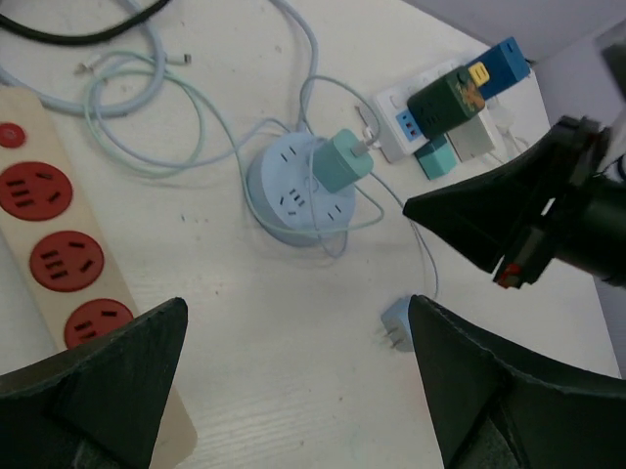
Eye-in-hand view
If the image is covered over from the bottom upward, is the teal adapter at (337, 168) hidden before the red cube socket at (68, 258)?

no

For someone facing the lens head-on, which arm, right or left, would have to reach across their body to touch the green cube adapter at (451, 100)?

right

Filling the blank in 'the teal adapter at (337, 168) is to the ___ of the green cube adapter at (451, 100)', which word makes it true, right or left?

left

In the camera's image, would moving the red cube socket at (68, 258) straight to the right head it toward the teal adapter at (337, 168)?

yes

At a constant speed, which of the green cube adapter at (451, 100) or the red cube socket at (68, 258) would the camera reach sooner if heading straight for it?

the red cube socket

